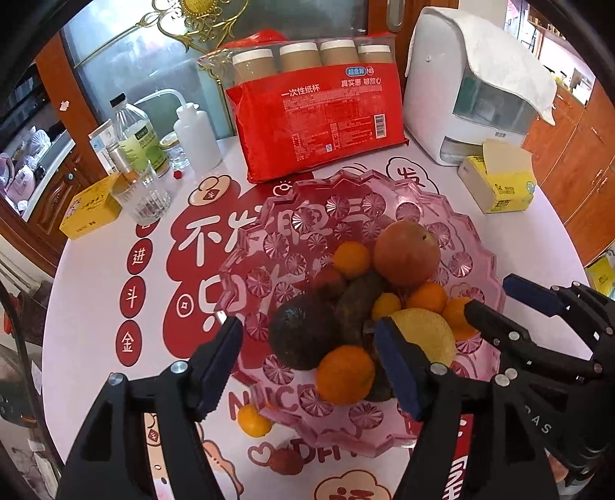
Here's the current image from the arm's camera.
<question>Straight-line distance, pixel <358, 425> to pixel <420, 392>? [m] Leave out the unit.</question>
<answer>0.116</answer>
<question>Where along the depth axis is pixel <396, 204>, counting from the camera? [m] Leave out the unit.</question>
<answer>0.255</answer>
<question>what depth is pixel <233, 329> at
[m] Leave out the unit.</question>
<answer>0.102</answer>
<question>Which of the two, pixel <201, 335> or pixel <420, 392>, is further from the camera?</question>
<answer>pixel <201, 335></answer>
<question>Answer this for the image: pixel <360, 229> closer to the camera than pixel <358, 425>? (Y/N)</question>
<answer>N</answer>
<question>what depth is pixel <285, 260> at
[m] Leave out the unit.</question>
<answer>0.248</answer>
